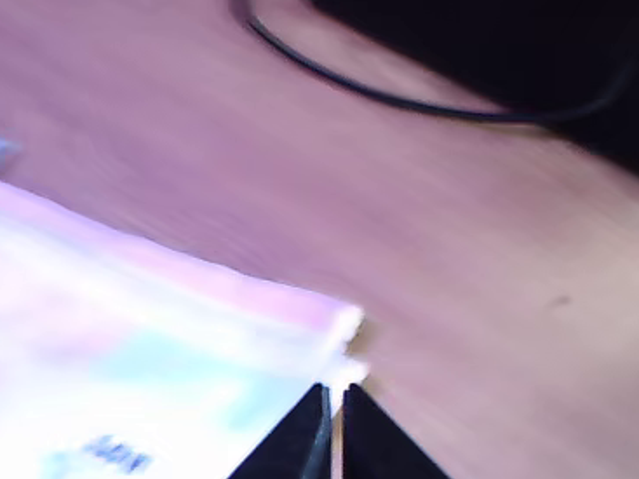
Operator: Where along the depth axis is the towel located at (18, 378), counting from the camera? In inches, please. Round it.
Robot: 11
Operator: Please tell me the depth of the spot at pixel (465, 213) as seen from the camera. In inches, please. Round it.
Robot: 12
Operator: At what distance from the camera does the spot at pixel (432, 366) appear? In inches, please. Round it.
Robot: 10
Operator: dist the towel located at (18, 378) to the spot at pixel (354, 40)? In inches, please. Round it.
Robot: 8
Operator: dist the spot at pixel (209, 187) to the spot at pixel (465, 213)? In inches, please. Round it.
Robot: 4
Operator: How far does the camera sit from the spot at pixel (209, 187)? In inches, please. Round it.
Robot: 12
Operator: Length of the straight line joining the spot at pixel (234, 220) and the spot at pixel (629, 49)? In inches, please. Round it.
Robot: 7
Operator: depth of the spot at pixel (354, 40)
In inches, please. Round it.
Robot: 14
